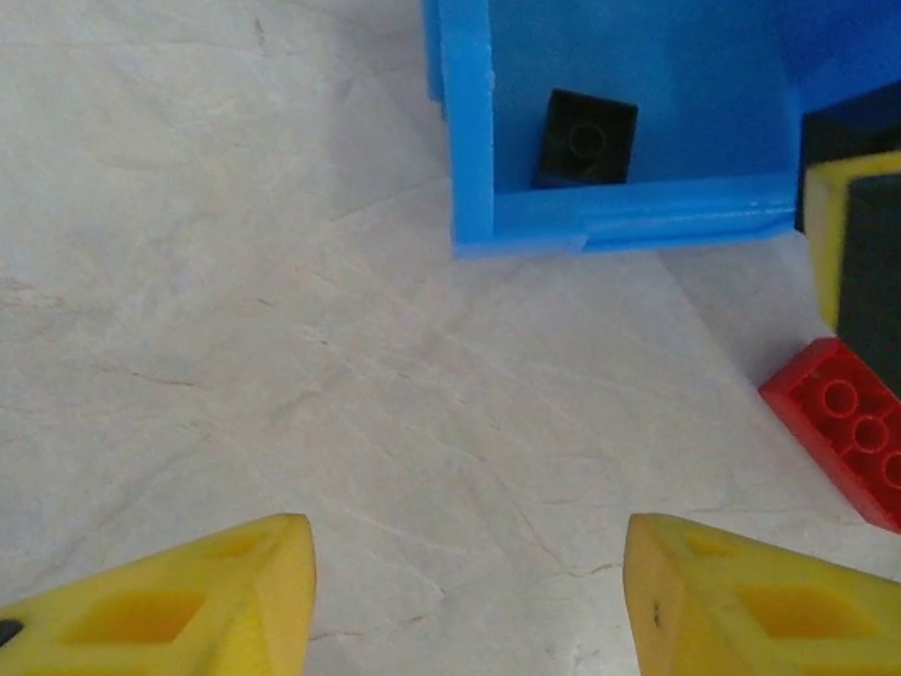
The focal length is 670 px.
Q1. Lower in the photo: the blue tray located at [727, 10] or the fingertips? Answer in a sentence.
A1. The fingertips are lower in the photo.

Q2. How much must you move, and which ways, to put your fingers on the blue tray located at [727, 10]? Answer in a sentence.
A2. Travel 10.6 centimetres to the right, 6.1 centimetres up and 22.1 centimetres forward.

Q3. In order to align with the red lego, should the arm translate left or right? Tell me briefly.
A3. Easy: right.

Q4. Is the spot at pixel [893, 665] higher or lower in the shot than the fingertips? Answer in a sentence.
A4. The spot at pixel [893, 665] is lower in the shot.

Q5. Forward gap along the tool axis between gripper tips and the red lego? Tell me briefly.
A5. Approx. 11.6 centimetres.

